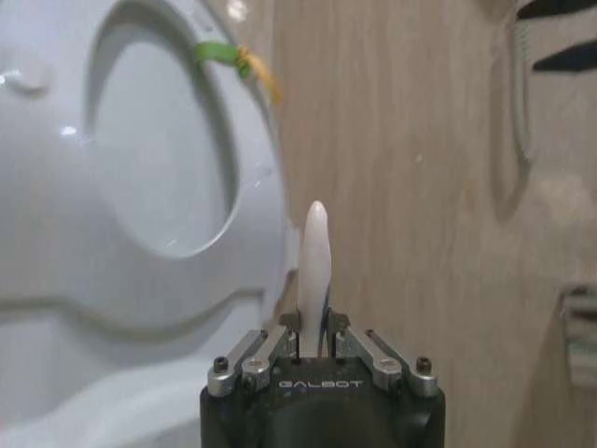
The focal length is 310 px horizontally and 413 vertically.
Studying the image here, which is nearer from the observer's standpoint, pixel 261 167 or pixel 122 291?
pixel 122 291

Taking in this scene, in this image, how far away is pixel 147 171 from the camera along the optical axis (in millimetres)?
414

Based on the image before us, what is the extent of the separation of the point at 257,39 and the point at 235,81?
56.1 cm

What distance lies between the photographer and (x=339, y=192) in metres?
0.812

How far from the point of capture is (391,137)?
2.376 feet

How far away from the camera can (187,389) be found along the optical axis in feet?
1.217

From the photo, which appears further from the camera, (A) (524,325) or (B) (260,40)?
(B) (260,40)

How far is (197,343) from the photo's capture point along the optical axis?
414mm

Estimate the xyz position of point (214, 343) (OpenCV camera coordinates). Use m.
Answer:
(-0.124, 0.124, 0.427)

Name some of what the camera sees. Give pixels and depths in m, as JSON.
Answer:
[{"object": "toilet brush", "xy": [314, 270], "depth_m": 0.186}]

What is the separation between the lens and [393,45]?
0.737 meters

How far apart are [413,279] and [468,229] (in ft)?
0.454

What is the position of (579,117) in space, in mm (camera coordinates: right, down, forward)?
(470, -140, 503)

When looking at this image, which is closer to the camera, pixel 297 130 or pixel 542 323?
pixel 542 323

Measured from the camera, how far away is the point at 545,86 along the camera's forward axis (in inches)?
21.05

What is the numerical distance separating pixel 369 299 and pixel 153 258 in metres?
0.527

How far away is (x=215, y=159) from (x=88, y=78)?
18.1 centimetres

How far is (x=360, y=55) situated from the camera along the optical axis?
798 millimetres
